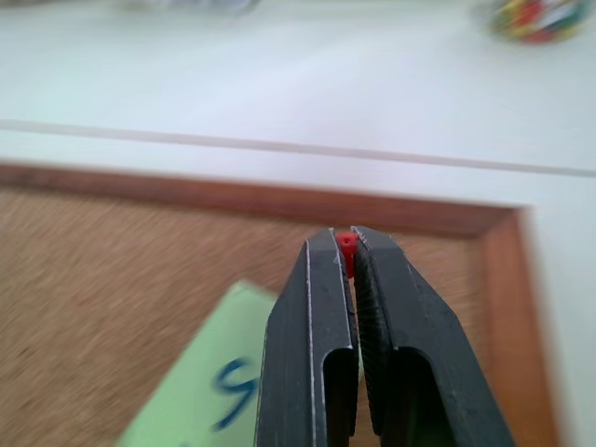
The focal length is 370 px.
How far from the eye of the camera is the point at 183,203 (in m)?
0.170

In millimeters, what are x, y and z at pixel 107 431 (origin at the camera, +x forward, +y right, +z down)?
(109, -56, 63)

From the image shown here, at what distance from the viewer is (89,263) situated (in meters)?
0.153

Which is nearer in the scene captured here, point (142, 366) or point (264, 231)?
point (142, 366)

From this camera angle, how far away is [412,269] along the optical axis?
0.074 metres

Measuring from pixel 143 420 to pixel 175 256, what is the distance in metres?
0.062

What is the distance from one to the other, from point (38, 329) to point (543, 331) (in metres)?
0.173

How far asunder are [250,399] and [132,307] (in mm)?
58

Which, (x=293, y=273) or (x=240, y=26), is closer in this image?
(x=293, y=273)

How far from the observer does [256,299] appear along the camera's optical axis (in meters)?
0.133

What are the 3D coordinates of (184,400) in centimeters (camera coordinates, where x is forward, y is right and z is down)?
(11.2, -3.3, 5.5)

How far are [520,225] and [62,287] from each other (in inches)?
7.12

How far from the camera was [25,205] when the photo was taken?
0.595 feet

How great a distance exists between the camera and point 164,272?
145 millimetres

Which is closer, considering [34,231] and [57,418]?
[57,418]

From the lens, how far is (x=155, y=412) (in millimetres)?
111

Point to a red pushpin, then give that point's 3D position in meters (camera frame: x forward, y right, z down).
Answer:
(347, 244), at (0.091, 0.013, 0.005)

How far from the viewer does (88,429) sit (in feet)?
0.359
